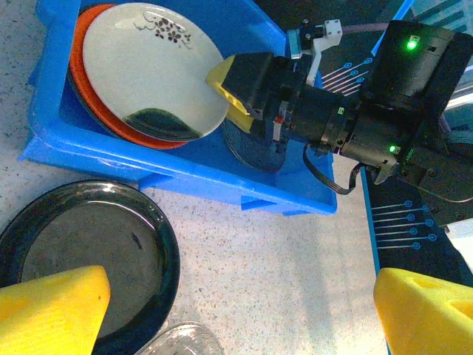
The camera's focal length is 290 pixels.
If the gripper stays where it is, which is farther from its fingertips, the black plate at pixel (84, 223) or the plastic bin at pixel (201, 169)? the black plate
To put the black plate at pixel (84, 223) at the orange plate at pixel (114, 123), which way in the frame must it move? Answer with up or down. up
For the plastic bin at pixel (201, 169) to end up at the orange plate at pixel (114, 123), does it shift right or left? left
